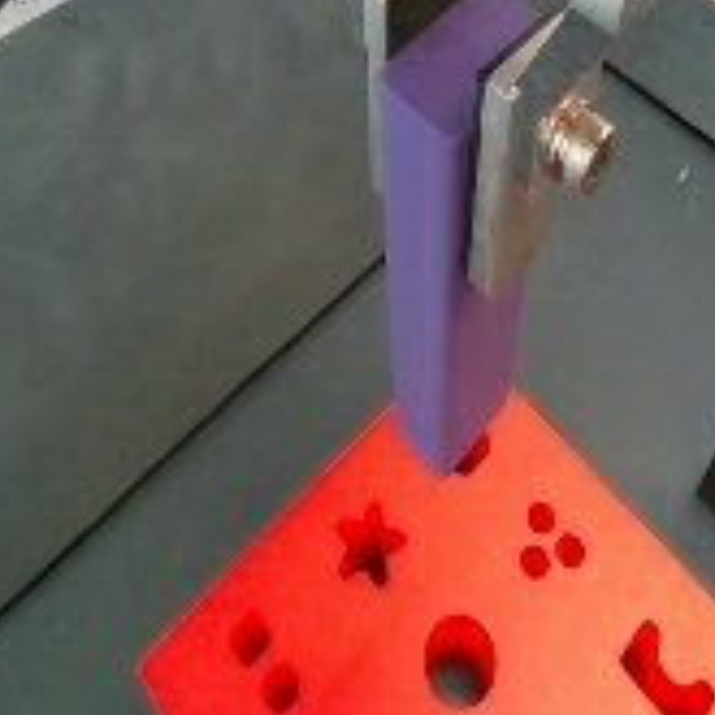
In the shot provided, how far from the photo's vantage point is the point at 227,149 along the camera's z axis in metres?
0.45

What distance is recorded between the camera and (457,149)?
12.4 centimetres

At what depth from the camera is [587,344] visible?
18.62 inches

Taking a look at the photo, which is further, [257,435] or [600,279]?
[600,279]

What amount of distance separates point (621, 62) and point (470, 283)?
0.54m

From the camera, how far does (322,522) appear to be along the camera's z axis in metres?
0.37

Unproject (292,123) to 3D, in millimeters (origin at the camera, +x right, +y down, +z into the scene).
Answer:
(-44, -121, 471)

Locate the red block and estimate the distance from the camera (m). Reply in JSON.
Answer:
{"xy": [457, 673], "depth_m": 0.362}

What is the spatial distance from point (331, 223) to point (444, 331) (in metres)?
0.34

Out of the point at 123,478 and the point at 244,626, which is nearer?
the point at 244,626

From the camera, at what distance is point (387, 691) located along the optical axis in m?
0.33

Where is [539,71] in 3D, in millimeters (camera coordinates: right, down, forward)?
(30, -35, 108)

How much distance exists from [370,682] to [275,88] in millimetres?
294

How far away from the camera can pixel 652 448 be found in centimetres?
43.3

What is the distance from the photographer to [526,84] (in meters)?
0.11

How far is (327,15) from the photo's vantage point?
1.556 feet

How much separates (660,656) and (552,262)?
0.815ft

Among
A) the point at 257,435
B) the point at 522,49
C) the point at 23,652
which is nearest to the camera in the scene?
the point at 522,49
